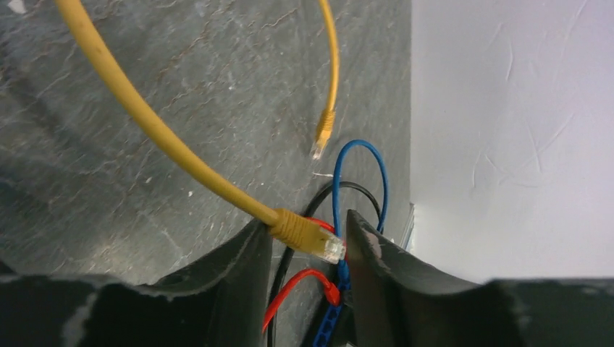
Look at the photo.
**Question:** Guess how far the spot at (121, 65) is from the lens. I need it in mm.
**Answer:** 123mm.

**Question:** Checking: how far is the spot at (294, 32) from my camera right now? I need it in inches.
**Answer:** 8.9in.

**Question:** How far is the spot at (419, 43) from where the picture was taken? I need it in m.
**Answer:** 0.575m.

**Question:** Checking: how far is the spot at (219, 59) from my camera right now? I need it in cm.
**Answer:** 16.7cm.

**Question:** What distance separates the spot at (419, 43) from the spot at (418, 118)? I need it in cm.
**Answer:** 15.7cm.

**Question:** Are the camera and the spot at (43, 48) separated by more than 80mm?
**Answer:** Yes.

